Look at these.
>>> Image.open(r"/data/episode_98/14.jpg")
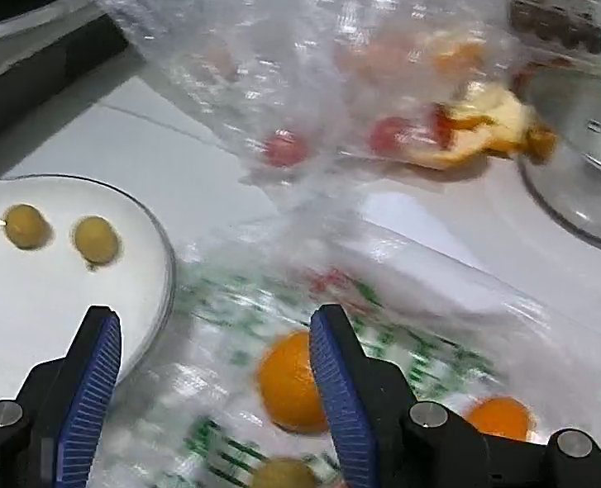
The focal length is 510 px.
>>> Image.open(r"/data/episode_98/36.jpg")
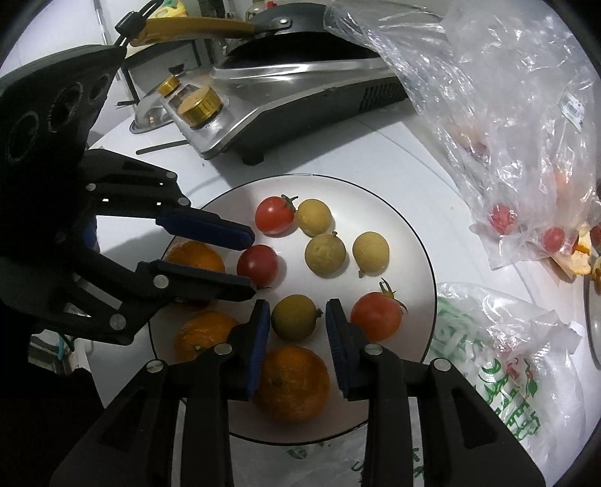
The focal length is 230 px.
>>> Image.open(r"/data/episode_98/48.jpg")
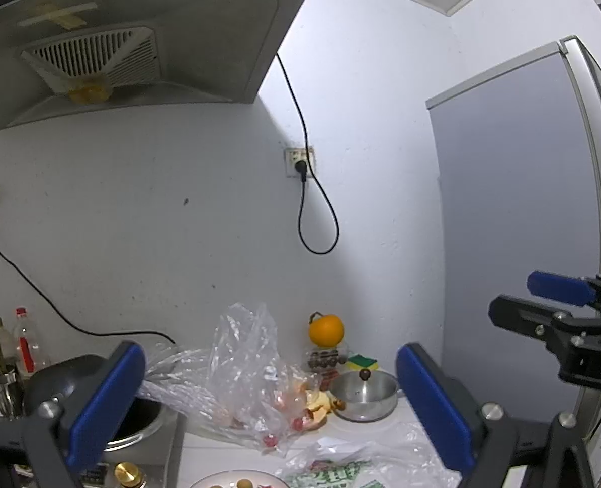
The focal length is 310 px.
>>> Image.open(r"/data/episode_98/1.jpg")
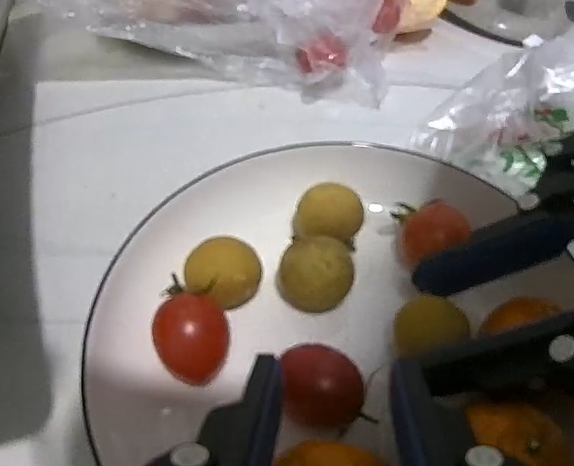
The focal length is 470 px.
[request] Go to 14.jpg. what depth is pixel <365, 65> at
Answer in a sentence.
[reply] That's 12 inches.
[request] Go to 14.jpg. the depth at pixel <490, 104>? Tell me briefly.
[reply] About 16 inches.
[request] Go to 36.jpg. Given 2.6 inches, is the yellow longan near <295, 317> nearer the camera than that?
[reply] no
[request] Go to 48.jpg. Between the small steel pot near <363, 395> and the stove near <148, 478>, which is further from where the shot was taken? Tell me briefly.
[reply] the small steel pot
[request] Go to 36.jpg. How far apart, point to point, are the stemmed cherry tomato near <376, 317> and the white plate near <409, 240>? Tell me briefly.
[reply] About 2 inches.
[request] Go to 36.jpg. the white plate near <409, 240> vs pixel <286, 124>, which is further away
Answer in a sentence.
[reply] That would be pixel <286, 124>.
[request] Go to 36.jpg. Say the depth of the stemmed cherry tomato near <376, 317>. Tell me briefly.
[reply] About 4 inches.
